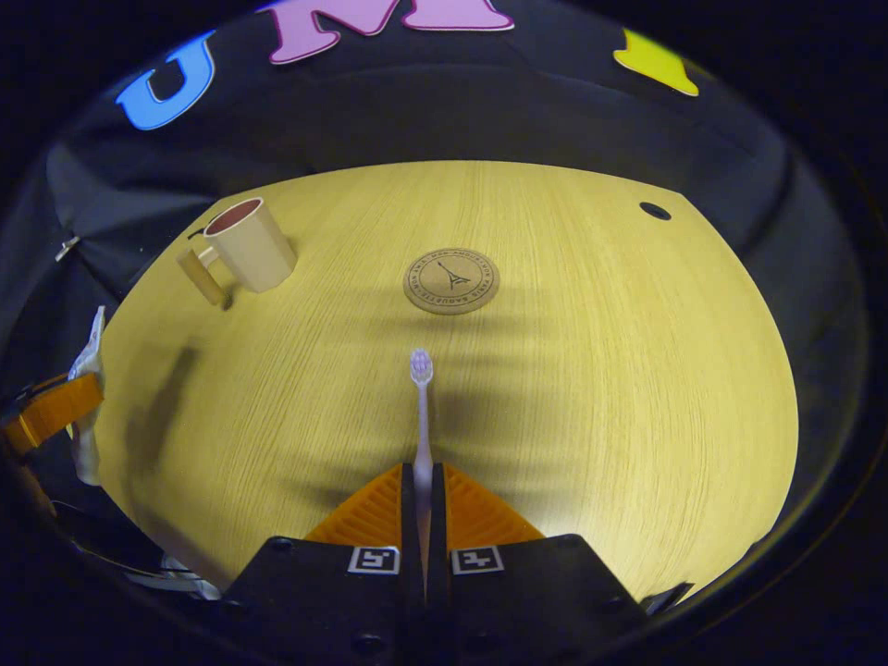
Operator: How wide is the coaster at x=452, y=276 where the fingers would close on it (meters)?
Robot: 0.089 meters
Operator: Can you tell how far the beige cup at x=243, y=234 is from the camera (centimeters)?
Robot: 23.9 centimeters
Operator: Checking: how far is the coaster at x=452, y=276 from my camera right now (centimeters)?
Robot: 27.4 centimeters
